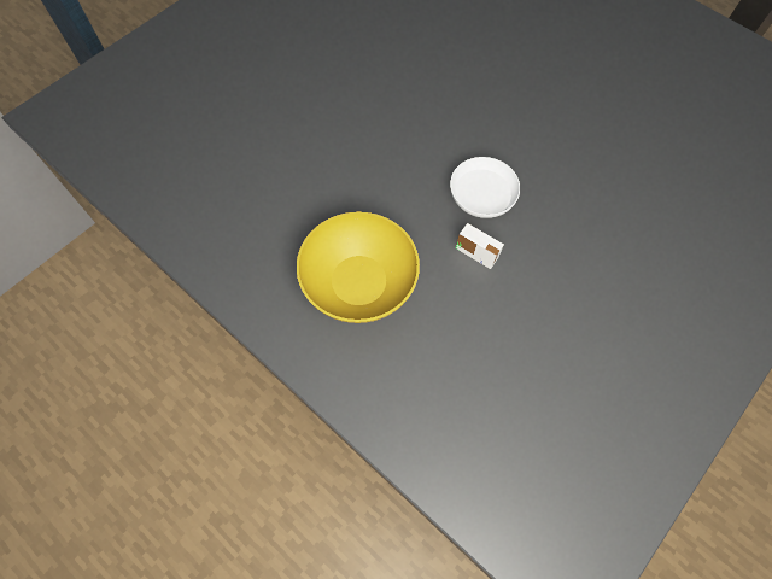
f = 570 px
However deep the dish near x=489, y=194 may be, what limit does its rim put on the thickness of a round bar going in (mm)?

Roughly 99mm

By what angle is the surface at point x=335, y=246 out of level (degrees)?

Roughly 41 degrees

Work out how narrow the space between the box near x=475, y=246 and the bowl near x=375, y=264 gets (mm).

Roughly 68mm

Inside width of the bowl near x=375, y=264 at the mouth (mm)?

Roughly 154mm

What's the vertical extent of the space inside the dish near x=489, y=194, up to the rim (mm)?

Roughly 19mm

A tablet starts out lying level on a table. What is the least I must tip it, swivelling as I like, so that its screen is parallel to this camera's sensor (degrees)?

Roughly 24 degrees

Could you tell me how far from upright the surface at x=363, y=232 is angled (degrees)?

Roughly 42 degrees

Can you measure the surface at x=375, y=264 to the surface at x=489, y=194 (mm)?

Roughly 205mm

